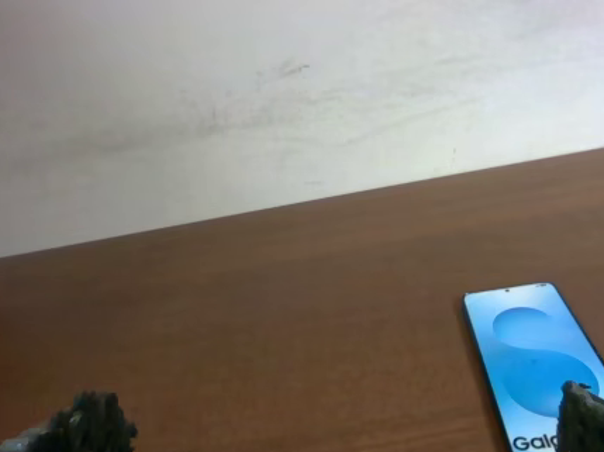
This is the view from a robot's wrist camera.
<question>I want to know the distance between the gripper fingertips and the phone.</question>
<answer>26.5 cm</answer>
